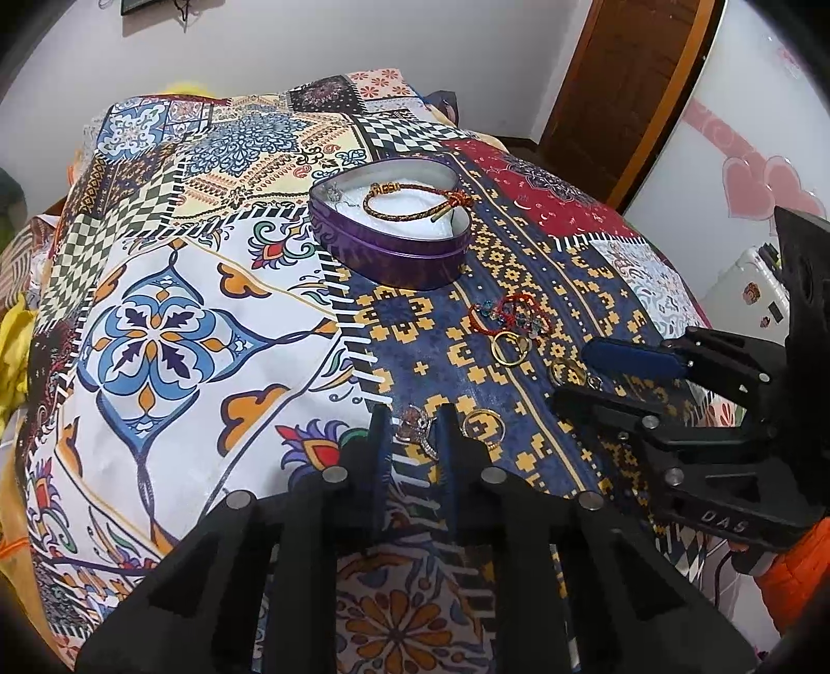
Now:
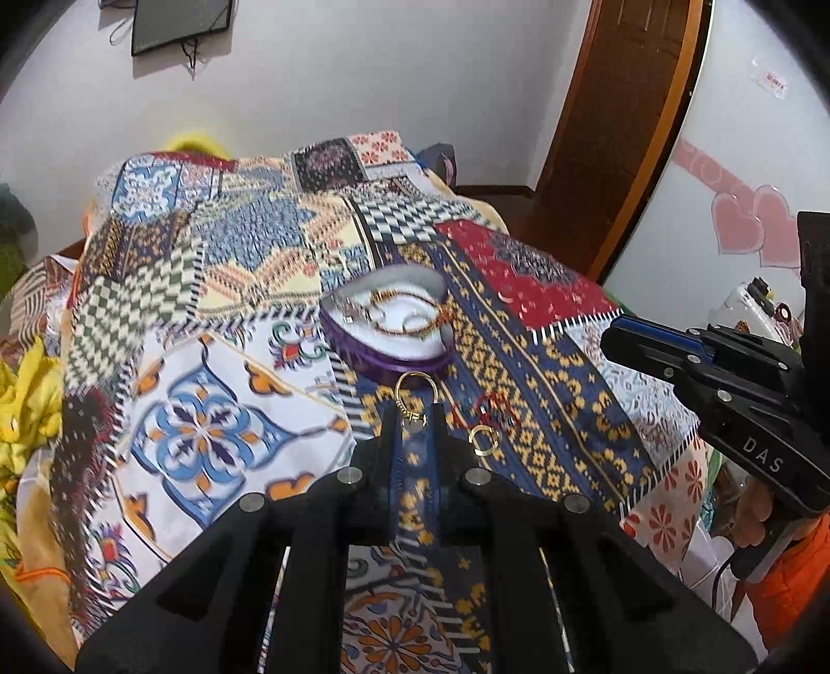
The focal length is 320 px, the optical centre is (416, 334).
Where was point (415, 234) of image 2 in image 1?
[419, 145]
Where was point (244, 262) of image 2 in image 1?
[228, 169]
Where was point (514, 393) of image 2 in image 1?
[541, 298]
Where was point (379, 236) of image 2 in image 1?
[380, 143]
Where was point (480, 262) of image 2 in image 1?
[492, 172]
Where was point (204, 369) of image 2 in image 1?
[170, 271]
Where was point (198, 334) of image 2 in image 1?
[169, 240]
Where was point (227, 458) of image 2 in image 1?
[180, 367]
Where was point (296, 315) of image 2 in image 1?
[282, 214]
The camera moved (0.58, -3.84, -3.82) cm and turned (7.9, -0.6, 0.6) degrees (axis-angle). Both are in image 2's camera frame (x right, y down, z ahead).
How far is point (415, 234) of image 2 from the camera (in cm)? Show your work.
Same point in image 1: (419, 145)
Lens distortion: too large to triangulate
Depth ≈ 34.5 cm
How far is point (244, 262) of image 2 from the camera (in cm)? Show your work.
Same point in image 1: (228, 169)
Lens distortion: too large to triangulate
Depth ≈ 26.1 cm
